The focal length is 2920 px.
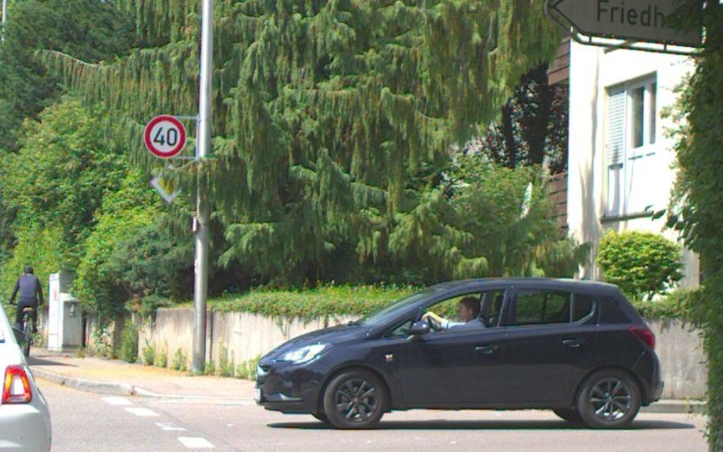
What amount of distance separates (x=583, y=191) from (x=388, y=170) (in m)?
9.88

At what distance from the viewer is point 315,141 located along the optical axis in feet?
138

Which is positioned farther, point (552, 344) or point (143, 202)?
point (143, 202)

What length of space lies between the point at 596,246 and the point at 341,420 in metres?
12.5

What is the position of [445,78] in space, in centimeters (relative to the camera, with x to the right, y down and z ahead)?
(120, -208, 4182)

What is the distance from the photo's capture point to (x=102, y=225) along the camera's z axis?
5383 cm

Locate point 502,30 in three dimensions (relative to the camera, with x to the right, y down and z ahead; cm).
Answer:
(200, -276, 4180)

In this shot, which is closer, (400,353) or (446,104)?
(400,353)

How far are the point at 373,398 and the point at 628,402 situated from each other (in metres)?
2.50

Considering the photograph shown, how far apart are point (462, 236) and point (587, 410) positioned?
1152cm

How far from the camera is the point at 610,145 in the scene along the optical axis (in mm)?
48942

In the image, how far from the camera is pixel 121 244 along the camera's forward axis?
1971 inches

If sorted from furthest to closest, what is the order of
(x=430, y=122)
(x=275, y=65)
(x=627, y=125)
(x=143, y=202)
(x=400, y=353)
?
1. (x=143, y=202)
2. (x=627, y=125)
3. (x=430, y=122)
4. (x=275, y=65)
5. (x=400, y=353)

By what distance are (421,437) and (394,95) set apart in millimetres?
15379

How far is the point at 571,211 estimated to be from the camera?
49675mm

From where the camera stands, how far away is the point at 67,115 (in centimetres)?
5653

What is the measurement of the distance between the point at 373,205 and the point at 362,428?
11639mm

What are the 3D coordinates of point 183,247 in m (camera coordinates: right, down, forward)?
(-2.86, 0.35, 47.04)

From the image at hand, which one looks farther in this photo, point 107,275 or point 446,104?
point 107,275

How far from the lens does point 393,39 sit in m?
44.4

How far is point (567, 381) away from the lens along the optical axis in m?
28.6

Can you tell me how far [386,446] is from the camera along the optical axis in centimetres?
2547

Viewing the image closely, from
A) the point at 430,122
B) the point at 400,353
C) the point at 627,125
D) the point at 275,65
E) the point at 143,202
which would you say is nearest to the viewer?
the point at 400,353
